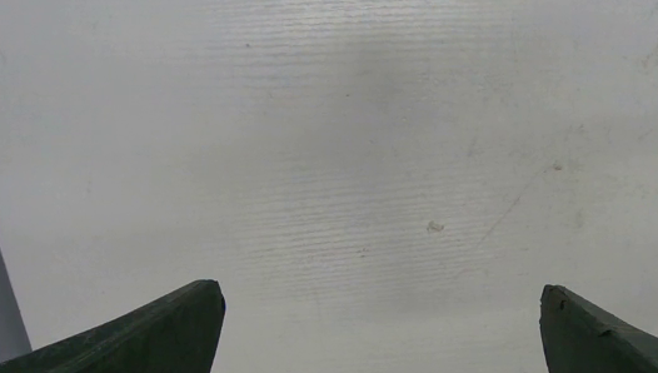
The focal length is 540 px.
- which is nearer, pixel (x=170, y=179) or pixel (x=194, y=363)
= pixel (x=194, y=363)
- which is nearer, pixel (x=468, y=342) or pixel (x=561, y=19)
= pixel (x=561, y=19)
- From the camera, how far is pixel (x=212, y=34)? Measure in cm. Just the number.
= 27.2
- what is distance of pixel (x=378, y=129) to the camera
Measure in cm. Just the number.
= 27.7
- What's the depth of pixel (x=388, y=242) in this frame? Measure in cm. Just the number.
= 29.0
